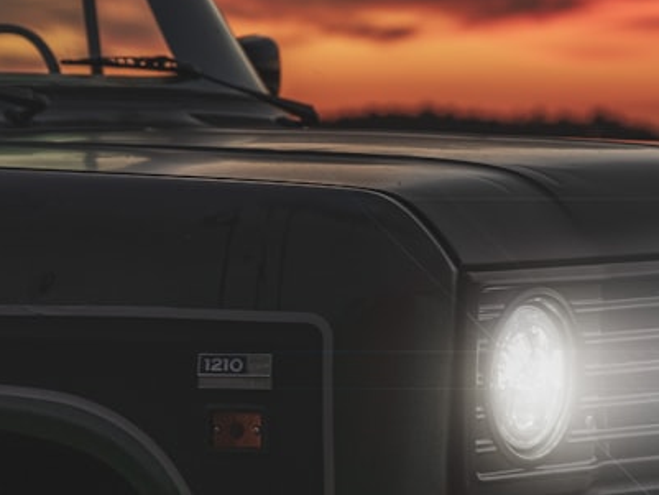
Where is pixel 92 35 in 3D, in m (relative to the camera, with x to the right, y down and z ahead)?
(-0.54, -0.49, 6.30)

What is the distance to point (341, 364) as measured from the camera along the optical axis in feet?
13.4

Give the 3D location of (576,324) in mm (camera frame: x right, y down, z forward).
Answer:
(400, 125, 4400)

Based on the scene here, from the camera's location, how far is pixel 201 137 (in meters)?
5.43

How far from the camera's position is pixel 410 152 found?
15.9 feet

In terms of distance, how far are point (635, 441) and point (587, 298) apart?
0.27m

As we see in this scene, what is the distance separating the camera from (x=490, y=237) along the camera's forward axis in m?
4.25

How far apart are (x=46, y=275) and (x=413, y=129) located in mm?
1726

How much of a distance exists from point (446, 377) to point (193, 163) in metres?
0.75

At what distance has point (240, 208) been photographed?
424 cm

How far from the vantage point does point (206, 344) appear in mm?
4174

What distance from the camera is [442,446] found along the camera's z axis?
4.15 m

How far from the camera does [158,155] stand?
484cm

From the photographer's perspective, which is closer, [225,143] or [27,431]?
[27,431]

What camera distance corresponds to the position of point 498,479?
168 inches

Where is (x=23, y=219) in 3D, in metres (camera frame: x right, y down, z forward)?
(-0.49, -0.04, 4.44)

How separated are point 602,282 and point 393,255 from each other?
0.49 m

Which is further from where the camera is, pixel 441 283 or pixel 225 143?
pixel 225 143

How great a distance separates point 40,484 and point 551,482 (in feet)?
2.98

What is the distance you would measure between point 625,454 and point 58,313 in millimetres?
963
